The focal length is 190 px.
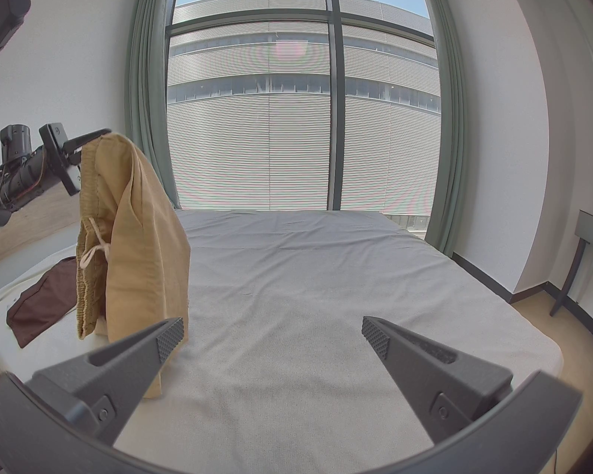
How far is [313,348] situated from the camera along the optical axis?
0.376 m

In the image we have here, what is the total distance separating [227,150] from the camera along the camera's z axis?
1345 millimetres

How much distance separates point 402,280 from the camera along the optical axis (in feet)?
2.020

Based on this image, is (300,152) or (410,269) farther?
(300,152)

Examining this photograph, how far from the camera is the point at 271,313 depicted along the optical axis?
1.526 feet

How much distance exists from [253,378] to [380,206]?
5.106 feet

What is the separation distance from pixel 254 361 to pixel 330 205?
1.358m

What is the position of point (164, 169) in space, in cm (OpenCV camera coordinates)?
(-101.6, -52.0, 122.8)

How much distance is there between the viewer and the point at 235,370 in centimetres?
31.5

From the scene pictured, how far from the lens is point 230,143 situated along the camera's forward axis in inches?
52.41

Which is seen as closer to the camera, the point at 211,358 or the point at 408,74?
the point at 211,358

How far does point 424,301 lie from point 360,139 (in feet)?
4.148

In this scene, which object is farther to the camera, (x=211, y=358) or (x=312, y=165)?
(x=312, y=165)

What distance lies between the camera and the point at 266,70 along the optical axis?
3.836 feet

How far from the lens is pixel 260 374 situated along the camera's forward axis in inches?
12.37

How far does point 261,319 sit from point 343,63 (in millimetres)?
1681

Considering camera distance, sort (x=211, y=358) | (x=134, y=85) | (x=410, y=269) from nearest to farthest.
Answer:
1. (x=211, y=358)
2. (x=410, y=269)
3. (x=134, y=85)

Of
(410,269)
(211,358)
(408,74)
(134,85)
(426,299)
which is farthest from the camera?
(408,74)

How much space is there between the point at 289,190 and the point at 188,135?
932 millimetres

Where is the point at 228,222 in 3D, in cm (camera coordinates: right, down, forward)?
(-41.6, -8.8, 112.5)

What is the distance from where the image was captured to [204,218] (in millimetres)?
1168

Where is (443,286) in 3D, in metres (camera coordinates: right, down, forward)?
(0.504, 0.173, 0.573)

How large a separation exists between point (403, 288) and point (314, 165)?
3.916ft
